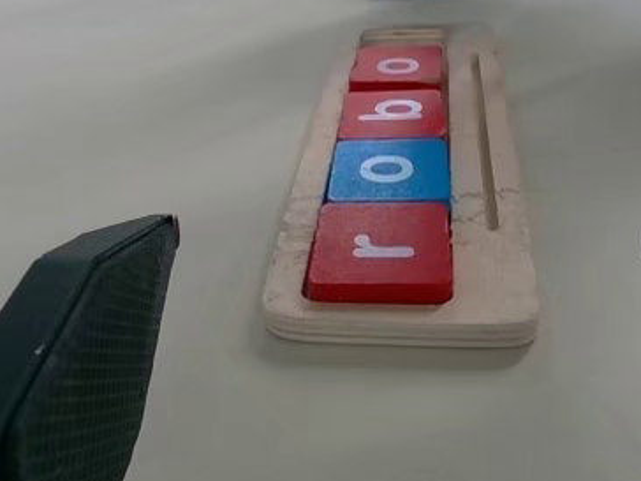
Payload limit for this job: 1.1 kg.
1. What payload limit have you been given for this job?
1.1 kg
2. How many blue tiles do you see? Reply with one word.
One
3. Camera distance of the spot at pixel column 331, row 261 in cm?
14.7 cm
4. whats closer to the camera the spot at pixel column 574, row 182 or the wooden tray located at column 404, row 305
The wooden tray located at column 404, row 305
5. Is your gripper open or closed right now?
Only one dark finger is in view, so I can't tell for sure whether the gripper is open or closed.
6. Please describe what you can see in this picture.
A wooden tray holding a row of red and blue tiles with white letters sits on a pale surface, with a dark gripper finger at the lower left.
